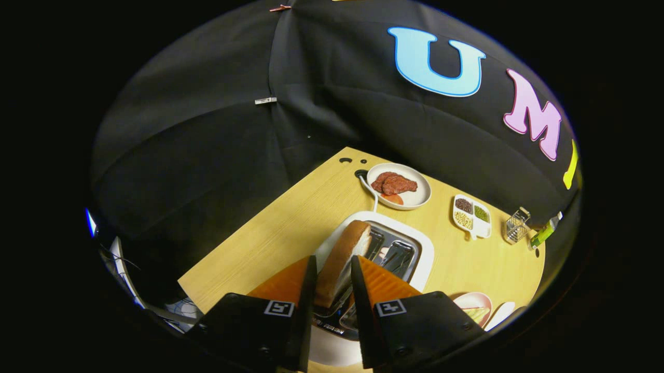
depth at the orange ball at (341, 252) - not visible
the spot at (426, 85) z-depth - 381 millimeters
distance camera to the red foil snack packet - not in this picture
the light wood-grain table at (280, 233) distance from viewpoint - 360 millimeters
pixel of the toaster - (415, 246)
